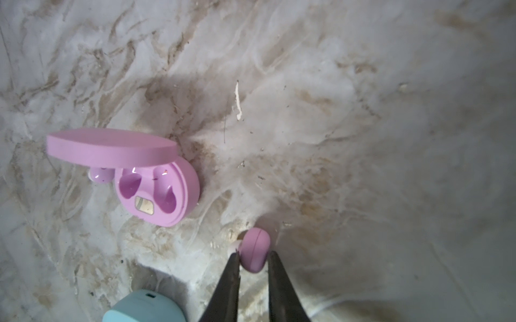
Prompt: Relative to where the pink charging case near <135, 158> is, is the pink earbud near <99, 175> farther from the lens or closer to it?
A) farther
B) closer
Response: A)

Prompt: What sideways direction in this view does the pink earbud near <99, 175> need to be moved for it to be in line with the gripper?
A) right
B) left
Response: A)

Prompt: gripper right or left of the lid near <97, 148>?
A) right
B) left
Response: A)

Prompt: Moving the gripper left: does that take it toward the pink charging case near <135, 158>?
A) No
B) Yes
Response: B)

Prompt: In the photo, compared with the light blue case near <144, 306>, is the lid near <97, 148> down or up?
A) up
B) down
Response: A)

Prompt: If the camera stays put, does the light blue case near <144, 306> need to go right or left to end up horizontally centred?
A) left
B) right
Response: B)

